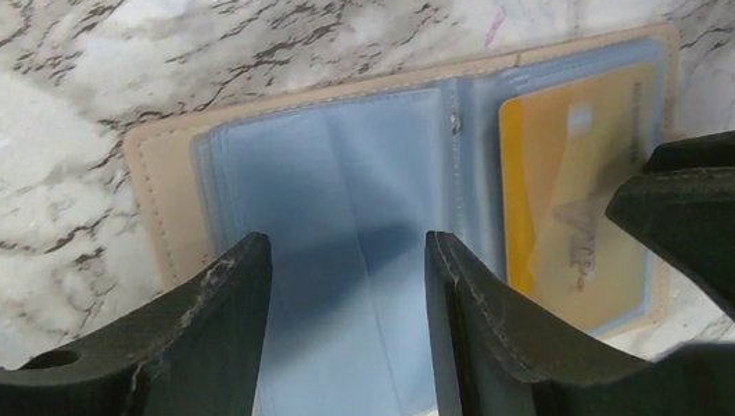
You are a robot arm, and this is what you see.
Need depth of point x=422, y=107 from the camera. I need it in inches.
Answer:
Approximately 6.2 inches.
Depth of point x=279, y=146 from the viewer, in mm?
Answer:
Depth: 150 millimeters.
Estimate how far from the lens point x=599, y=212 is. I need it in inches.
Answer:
The camera is 7.3 inches from point x=599, y=212.
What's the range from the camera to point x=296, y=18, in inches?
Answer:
The depth is 5.5 inches.
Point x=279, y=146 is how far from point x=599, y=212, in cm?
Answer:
Around 10.3 centimeters, point to point.
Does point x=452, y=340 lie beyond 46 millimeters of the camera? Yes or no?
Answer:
Yes
